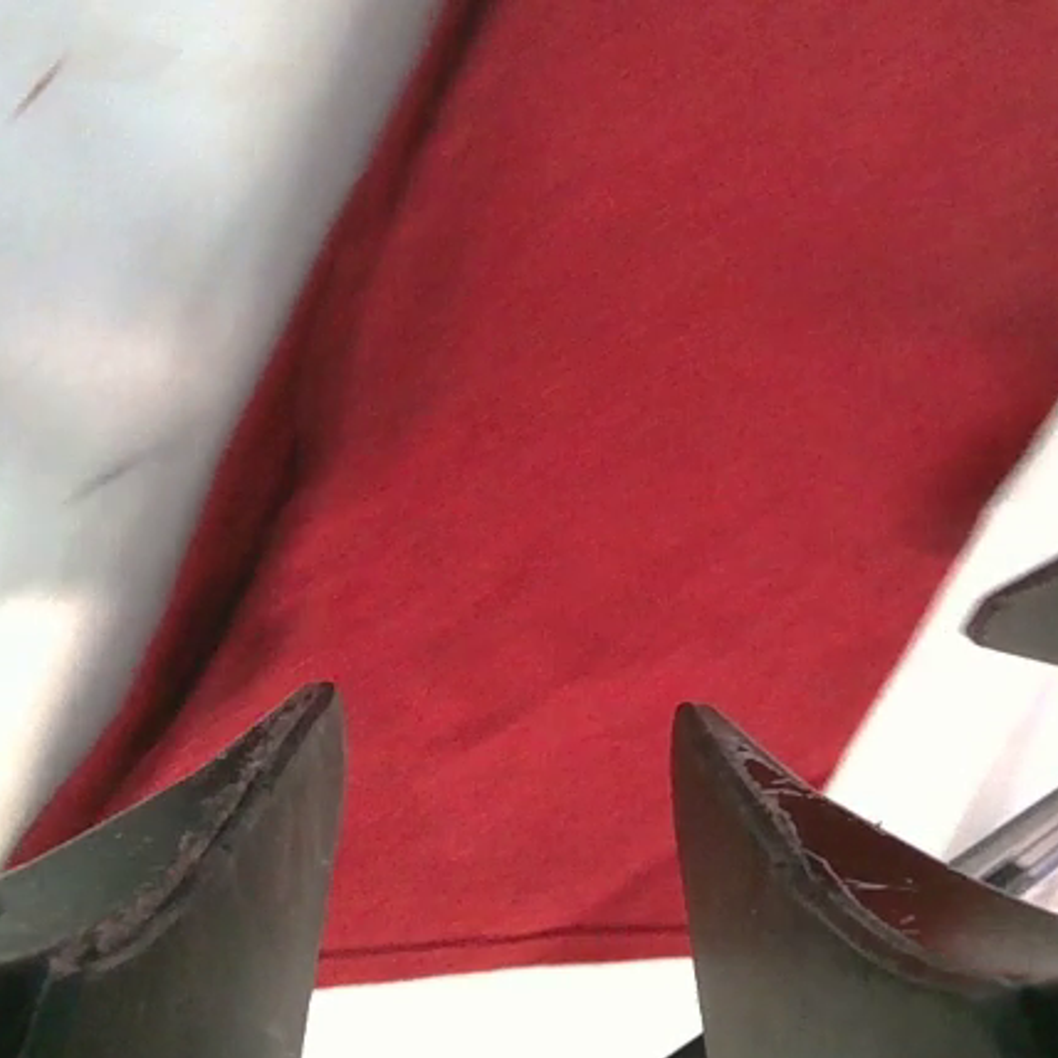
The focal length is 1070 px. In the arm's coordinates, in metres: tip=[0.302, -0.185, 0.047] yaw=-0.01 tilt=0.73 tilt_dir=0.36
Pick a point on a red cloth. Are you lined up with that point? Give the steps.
Red cloth: pixel (740, 245)
Going straight down, the gripper lands at: (347, 593)
Gap right in the picture ~ 0.088 m
Gap up in the picture ~ 0.039 m
Picture right, in the arm's axes = (cos(yaw), sin(yaw)) = (cos(-0.01), sin(-0.01)) = (1.000, -0.010)
Picture up, in the arm's axes = (-sin(yaw), cos(yaw)) = (0.010, 1.000)
Move = gap right * picture right + gap up * picture up = 0.088 * (1.000, -0.010) + 0.039 * (0.010, 1.000) = (0.088, 0.038) m
Target = tip + move = (0.302, -0.185) + (0.088, 0.038) = (0.390, -0.147) m
Length of the move = sqrt(0.088**2 + 0.038**2) = 0.096 m
Lined up (within 0.02 m)? 0.096 >= 0.02, so no
